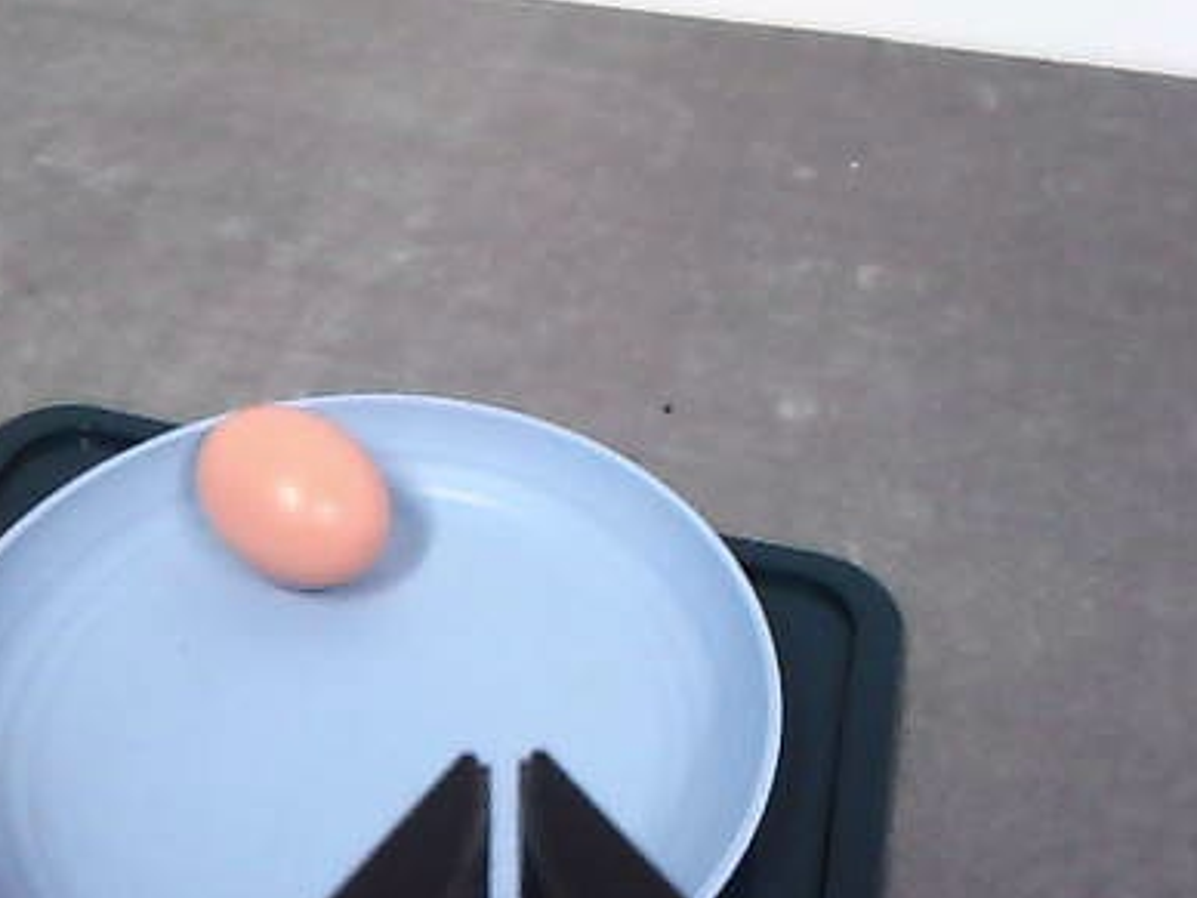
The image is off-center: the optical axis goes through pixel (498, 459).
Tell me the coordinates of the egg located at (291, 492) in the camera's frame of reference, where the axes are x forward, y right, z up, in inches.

[13.8, -2.0, -0.3]

